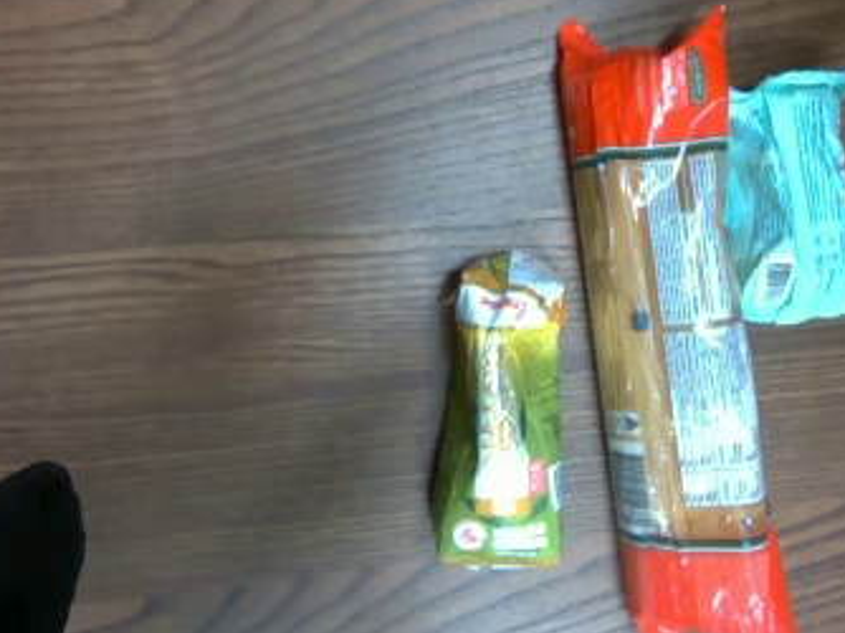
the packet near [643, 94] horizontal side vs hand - Right
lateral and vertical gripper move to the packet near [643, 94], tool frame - 6.5 cm to the right / 4.1 cm down
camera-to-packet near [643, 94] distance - 37.1 cm
